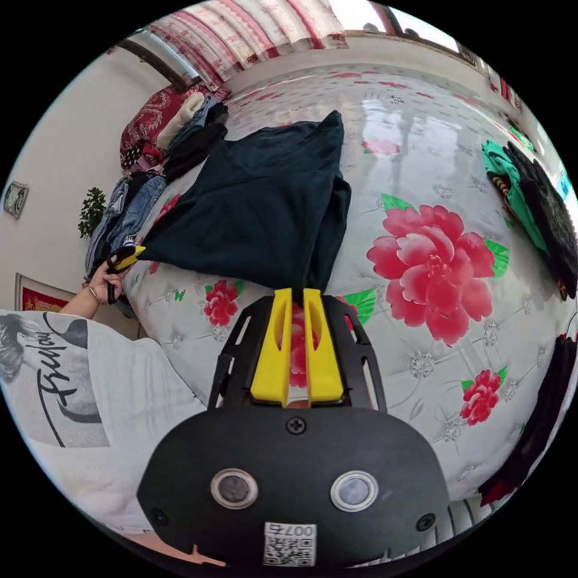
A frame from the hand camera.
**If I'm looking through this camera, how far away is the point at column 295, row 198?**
24.9 cm

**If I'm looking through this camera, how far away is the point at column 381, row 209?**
21.7 cm

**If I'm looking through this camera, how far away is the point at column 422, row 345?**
16.1 cm

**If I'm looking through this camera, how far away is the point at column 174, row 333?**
30.5 cm

